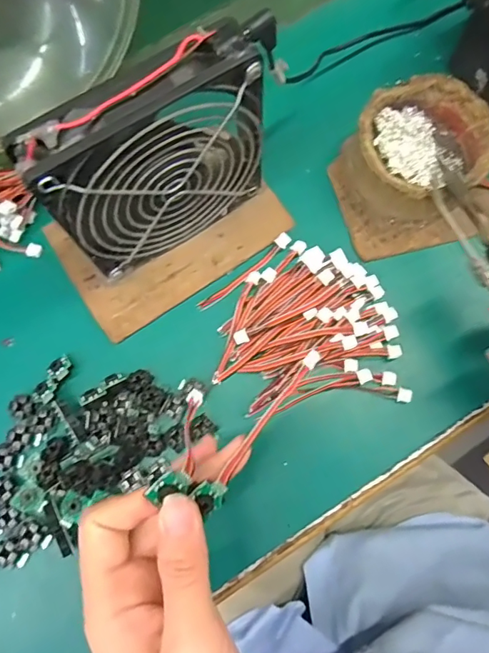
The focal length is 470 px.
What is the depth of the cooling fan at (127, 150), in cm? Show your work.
Edge pixels: (13, 164), (276, 21)
Real size ≈ 16.4 cm
Size in pixels = √((276 − 13)² + (164 − 21)²) = 299 px
Depth = focal length × real size ÷ size in pixels = 470 × 16.4 ÷ 299 = 25.8 cm
